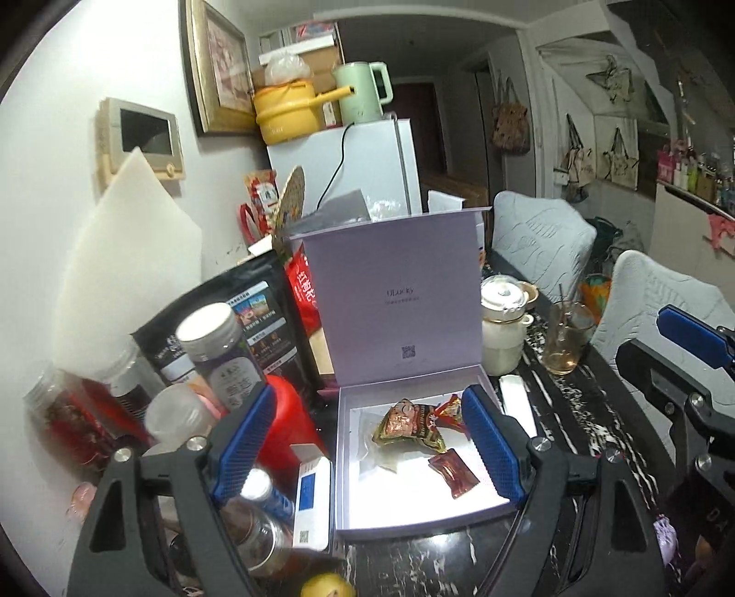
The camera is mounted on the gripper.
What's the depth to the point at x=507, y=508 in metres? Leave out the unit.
0.235

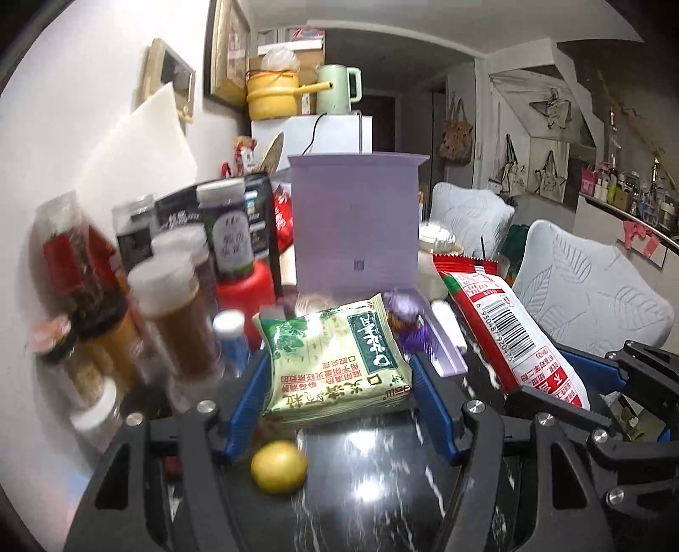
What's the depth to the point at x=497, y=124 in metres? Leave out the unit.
1.520

